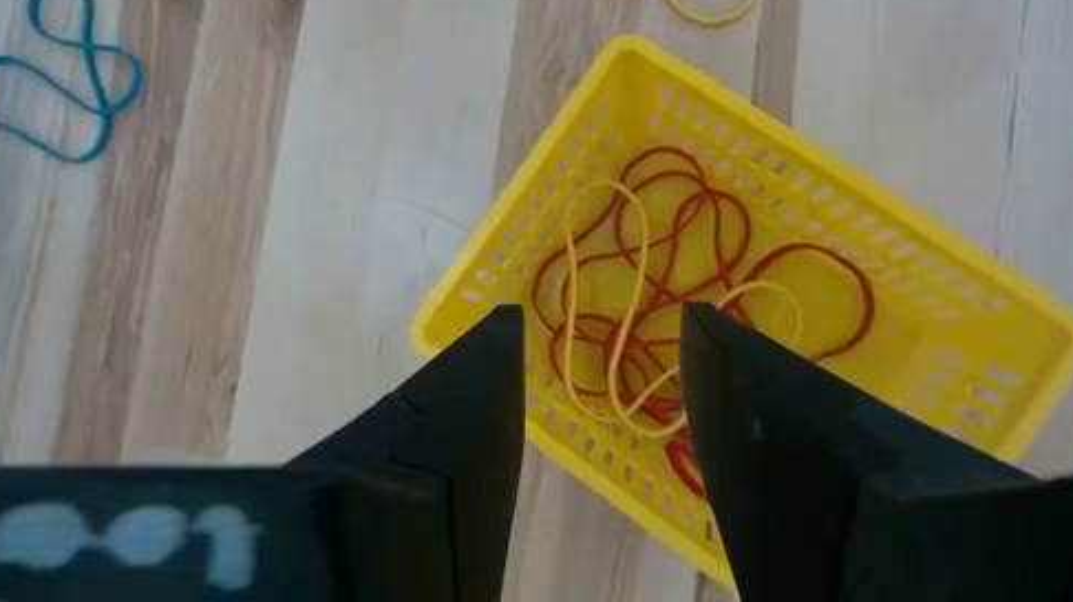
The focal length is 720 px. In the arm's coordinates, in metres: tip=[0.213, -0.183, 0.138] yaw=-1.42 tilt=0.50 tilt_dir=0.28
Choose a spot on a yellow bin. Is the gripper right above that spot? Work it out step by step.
Yellow bin: at (968, 358)
Spot straight below the gripper: (604, 324)
Offset right in the picture ≈ 0.114 m
Offset up in the picture ≈ -0.010 m
Picture right, in the arm's axes = (cos(yaw), sin(yaw)) = (cos(-1.42), sin(-1.42)) = (0.150, -0.989)
Picture up, in the arm's axes = (-sin(yaw), cos(yaw)) = (0.989, 0.150)
Move = offset right × picture right + offset up × picture up = 0.114 × (0.150, -0.989) + (-0.010) × (0.989, 0.150) = (0.007, -0.114) m
Goal = tip + move = (0.213, -0.183) + (0.007, -0.114) = (0.220, -0.297) m
Distance to move = √(0.007² + (-0.114)²) = 0.114 m
Lined up (within 0.02 m)? 0.114 ≥ 0.02, so no
